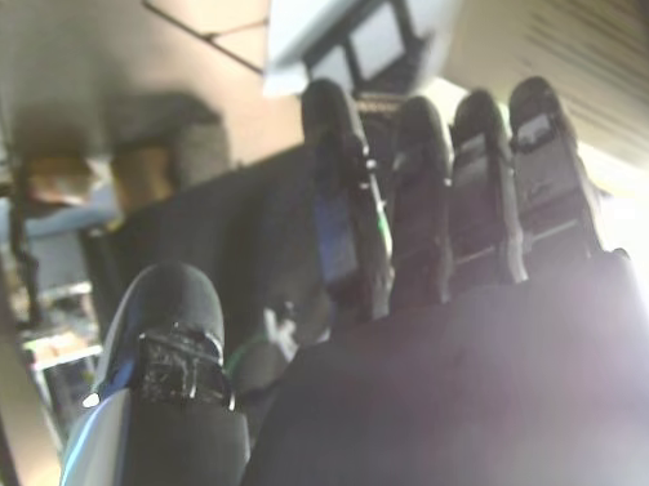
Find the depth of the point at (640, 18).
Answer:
approx. 17.8 centimeters
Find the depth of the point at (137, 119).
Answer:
approx. 179.7 centimeters
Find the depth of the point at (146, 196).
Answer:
approx. 213.6 centimeters
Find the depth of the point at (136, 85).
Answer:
approx. 153.6 centimeters
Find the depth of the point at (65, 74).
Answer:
approx. 137.2 centimeters
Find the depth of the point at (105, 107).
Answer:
approx. 164.6 centimeters
